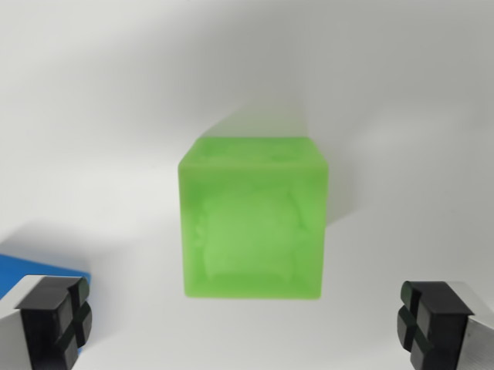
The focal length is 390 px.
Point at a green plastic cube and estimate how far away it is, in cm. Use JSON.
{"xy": [255, 192], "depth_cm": 13.7}
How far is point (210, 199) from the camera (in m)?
0.138
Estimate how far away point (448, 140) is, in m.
0.185
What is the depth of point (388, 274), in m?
0.205
